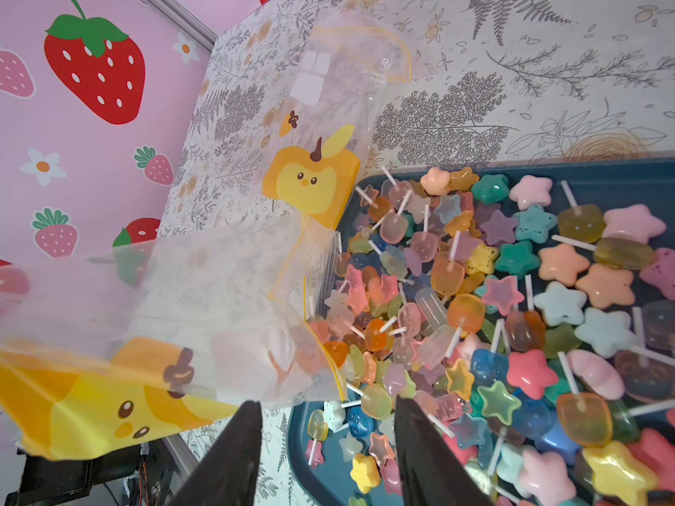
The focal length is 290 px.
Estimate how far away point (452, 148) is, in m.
0.248
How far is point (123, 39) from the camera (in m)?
0.624
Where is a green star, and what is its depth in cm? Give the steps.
Position in the image: (517, 261)
Endpoints: (513, 274), (525, 241)
Span in pixels = √((525 - 513)² + (274 - 241)²) = 35 px
Physical span ≈ 2.1 cm
Distance = focal length × physical span / span in pixels = 290 × 2.1 / 35 = 17.4 cm
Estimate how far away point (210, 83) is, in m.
0.654
